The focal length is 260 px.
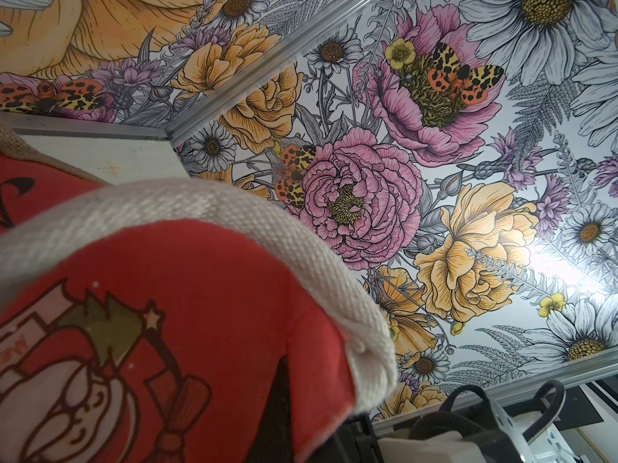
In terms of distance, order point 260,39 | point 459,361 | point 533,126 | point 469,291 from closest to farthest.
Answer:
point 260,39 → point 533,126 → point 469,291 → point 459,361

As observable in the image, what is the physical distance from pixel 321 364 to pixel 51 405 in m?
0.088

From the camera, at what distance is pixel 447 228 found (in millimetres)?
689

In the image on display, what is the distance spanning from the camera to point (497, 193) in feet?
2.146

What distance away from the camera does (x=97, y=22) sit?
0.910 ft

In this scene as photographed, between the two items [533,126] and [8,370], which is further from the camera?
[533,126]

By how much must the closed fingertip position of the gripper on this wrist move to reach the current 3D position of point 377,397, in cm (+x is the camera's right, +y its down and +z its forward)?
(2.6, 0.1, -1.2)

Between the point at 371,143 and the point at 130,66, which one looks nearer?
the point at 130,66

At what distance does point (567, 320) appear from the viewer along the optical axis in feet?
2.391

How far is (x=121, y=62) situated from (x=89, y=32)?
0.234 ft

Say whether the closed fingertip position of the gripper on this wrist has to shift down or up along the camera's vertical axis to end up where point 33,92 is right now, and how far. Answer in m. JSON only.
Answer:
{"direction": "up", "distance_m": 0.215}

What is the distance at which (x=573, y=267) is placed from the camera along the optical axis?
0.689 meters

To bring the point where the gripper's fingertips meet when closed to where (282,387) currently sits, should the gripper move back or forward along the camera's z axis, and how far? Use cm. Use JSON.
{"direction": "back", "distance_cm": 1.8}

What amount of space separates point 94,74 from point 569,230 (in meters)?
1.008

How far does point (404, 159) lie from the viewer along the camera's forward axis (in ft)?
2.135

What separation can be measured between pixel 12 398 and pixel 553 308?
989 millimetres

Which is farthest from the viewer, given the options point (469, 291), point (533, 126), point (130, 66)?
point (469, 291)

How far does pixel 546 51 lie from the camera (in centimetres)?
56.6

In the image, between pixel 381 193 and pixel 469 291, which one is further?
pixel 469 291

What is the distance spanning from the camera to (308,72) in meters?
0.611

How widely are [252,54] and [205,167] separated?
28.9 centimetres

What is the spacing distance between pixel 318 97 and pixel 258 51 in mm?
164

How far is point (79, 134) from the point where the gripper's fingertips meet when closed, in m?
0.510

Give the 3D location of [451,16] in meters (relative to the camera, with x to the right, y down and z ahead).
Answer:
(0.304, -0.433, 0.560)

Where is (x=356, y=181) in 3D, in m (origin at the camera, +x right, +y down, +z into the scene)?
(0.121, -0.121, 0.675)

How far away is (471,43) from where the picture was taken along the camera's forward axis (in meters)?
0.572

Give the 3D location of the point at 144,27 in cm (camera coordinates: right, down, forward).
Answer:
(-21.3, -24.8, 32.0)
